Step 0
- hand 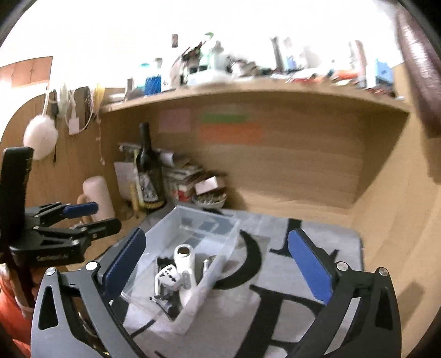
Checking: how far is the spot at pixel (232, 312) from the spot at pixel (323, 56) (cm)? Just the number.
64.9
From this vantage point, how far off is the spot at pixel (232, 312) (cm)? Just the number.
22.0
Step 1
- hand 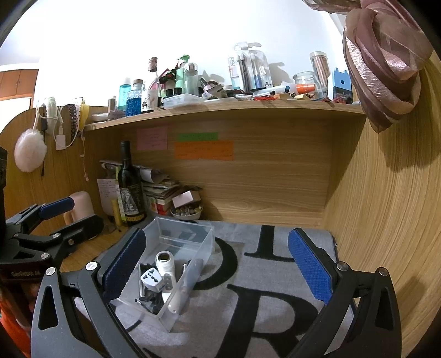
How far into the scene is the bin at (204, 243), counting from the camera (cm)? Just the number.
33.9
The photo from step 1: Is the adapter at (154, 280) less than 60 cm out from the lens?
Yes
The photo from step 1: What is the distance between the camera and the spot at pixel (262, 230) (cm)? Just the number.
48.7
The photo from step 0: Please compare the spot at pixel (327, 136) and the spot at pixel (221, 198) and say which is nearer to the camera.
spot at pixel (327, 136)
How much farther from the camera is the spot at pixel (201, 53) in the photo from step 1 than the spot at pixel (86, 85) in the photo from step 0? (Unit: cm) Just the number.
16.1
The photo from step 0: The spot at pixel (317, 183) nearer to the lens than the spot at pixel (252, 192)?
Yes
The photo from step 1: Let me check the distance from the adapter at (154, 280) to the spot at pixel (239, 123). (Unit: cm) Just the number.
47.1
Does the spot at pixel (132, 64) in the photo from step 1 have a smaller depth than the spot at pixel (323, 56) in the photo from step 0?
No
